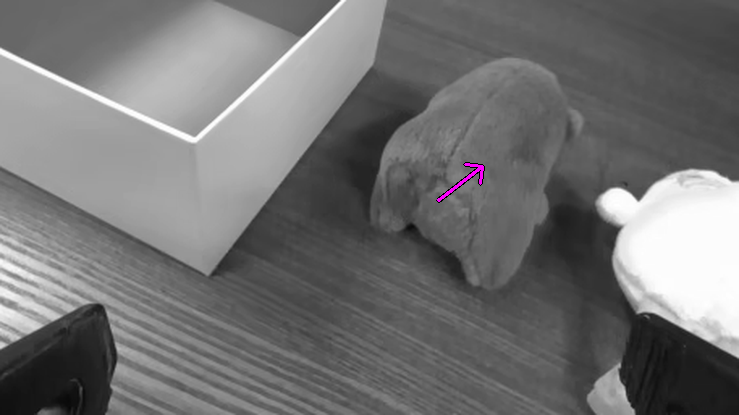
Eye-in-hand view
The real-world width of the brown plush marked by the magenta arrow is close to 7.6 centimetres.
